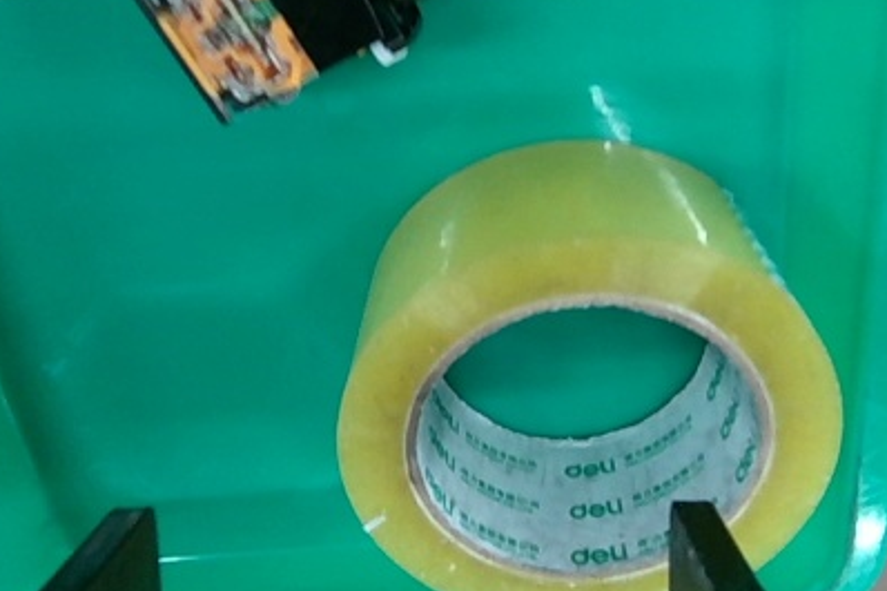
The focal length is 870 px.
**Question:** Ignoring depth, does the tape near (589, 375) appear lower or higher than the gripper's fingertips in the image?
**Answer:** In the image, the tape near (589, 375) appears higher than the gripper's fingertips.

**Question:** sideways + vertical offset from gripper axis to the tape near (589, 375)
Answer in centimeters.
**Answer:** 4.3 cm right and 0.5 cm up to line up with the tape near (589, 375).

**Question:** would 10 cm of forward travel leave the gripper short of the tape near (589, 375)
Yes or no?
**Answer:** No.

